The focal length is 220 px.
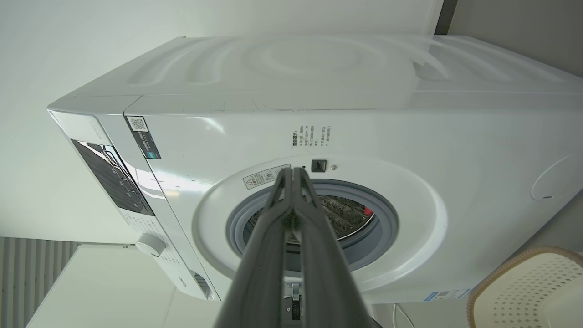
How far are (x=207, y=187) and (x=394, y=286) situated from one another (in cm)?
53.5

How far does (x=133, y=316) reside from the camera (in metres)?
1.073

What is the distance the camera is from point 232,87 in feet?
1.056

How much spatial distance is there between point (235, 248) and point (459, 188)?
43.3 centimetres

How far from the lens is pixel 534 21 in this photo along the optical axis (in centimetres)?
44.5

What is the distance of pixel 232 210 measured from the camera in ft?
1.321

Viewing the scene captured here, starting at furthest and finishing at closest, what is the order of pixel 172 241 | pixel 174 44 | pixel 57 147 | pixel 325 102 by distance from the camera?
pixel 57 147 → pixel 174 44 → pixel 172 241 → pixel 325 102

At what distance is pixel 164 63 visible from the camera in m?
0.421

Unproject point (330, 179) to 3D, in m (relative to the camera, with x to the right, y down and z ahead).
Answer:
(0.065, 0.027, 0.356)

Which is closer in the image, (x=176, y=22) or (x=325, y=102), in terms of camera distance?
(x=325, y=102)

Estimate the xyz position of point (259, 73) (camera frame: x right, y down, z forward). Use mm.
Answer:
(-51, -149, 376)

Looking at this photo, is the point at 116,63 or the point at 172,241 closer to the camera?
the point at 172,241

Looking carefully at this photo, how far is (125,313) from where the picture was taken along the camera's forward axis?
42.76 inches

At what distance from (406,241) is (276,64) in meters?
0.449

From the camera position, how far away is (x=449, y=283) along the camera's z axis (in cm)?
56.5

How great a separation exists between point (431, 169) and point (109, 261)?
175.1cm

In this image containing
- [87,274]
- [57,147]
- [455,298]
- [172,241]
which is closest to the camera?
[172,241]

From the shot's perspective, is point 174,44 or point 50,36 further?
point 50,36

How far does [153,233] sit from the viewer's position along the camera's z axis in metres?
0.438

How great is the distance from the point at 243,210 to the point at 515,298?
1.904 ft

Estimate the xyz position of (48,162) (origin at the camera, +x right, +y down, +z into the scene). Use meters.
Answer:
(-1.190, 0.004, 1.053)

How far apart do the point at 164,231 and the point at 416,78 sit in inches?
20.41

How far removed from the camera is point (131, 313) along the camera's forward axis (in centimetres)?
108.9
